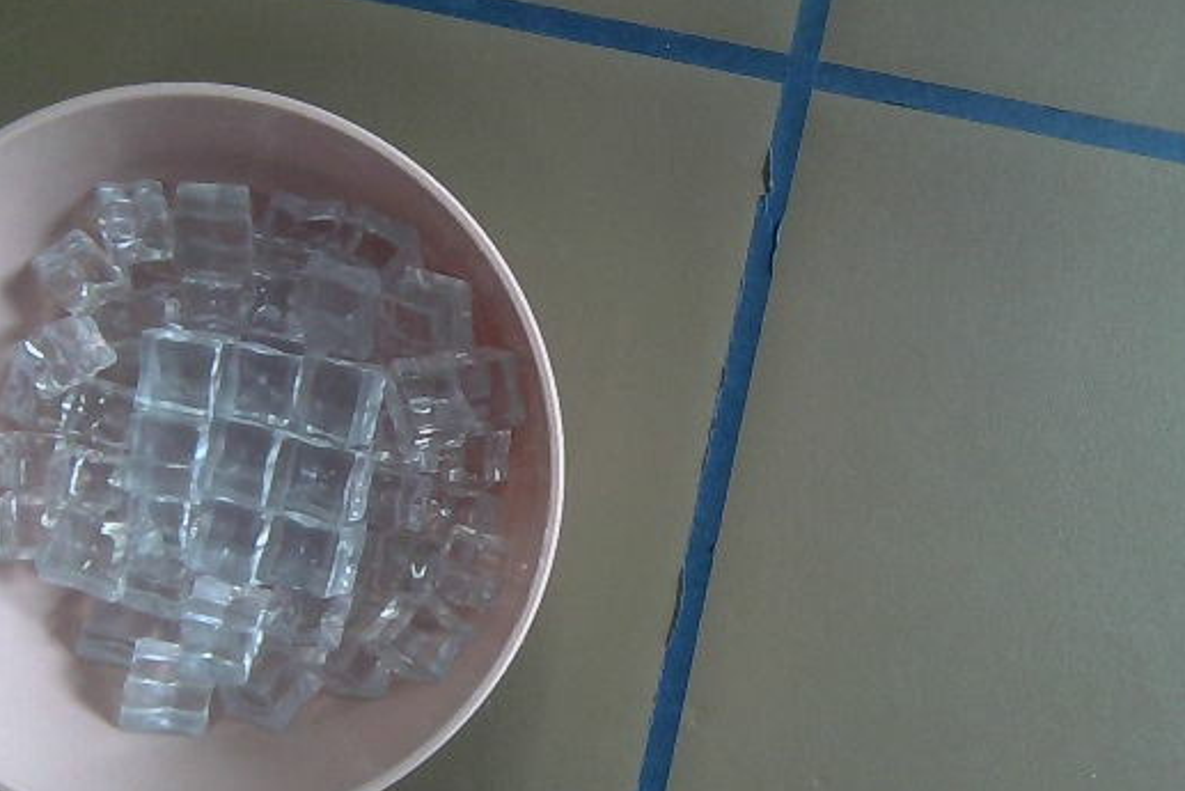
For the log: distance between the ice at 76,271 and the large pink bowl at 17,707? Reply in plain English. Straight-line distance, the ice at 76,271 to the large pink bowl at 17,707: 0.131 meters.
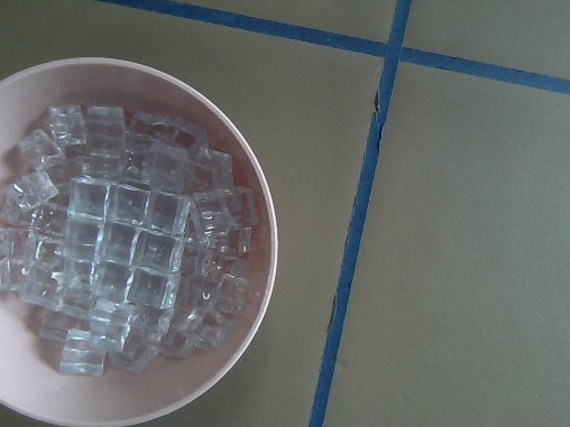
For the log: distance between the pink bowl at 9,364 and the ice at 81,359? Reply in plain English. Straight-line distance, the pink bowl at 9,364 to the ice at 81,359: 0.039 meters.
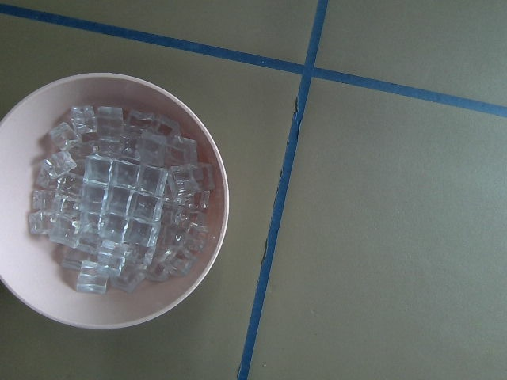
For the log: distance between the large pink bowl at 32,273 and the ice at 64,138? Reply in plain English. Straight-line distance, the large pink bowl at 32,273 to the ice at 64,138: 0.122 meters.
